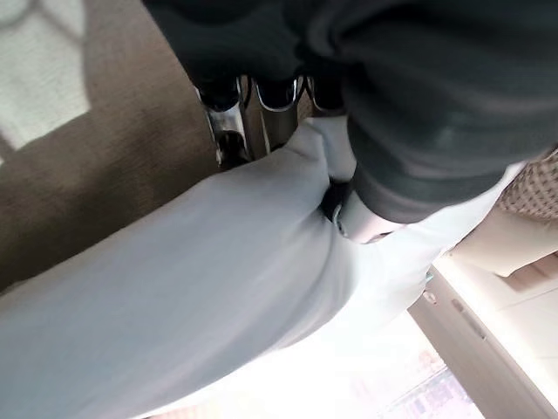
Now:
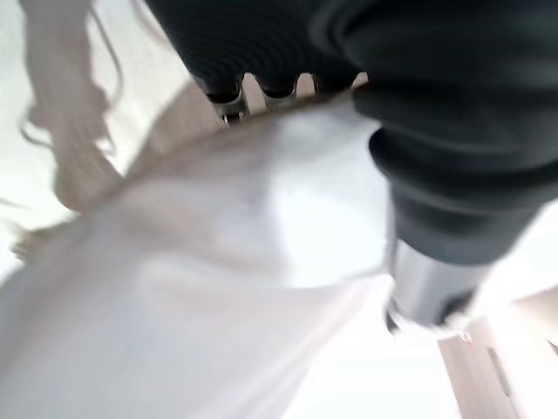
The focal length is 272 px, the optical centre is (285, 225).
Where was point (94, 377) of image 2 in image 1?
out of view
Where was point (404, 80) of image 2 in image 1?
on the gripper
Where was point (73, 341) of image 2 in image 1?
out of view
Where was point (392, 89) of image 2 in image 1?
on the gripper
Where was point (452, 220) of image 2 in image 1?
on the gripper
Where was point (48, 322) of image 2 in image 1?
out of view
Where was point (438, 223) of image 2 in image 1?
on the gripper
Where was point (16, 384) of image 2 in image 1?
out of view
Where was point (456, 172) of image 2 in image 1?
on the gripper
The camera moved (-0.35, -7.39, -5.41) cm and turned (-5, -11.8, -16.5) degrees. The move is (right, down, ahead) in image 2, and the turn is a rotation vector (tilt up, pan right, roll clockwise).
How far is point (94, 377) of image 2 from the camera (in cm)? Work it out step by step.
Match in image 1: out of view, so can't triangulate
Estimated depth ≈ 13.4 cm
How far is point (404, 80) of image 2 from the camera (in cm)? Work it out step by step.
Match in image 1: it moves with the camera, so can't triangulate
Estimated depth ≈ 5.1 cm
